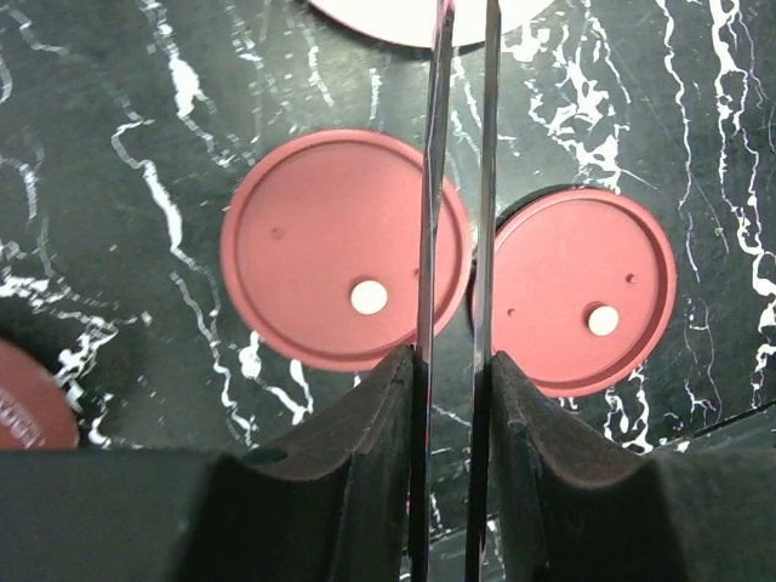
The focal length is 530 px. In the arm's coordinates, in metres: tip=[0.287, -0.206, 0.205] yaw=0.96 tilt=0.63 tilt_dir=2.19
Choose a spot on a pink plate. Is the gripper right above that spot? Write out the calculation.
Pink plate: at (391, 27)
Spot straight below the gripper: (384, 242)
Error right in the image ≈ 0.007 m
Error up in the image ≈ 0.117 m
Image right, in the arm's axes = (cos(yaw), sin(yaw)) = (cos(0.96), sin(0.96)) = (0.574, 0.819)
Image up, in the arm's axes = (-sin(yaw), cos(yaw)) = (-0.819, 0.574)
Move = error right · image right + error up · image up = 0.007 · (0.574, 0.819) + 0.117 · (-0.819, 0.574) = (-0.092, 0.073) m
New position = tip + move = (0.287, -0.206) + (-0.092, 0.073) = (0.195, -0.133) m
Distance to move = √((-0.092)² + 0.073²) = 0.117 m
Lined up (within 0.02 m)? 0.117 ≥ 0.02, so no
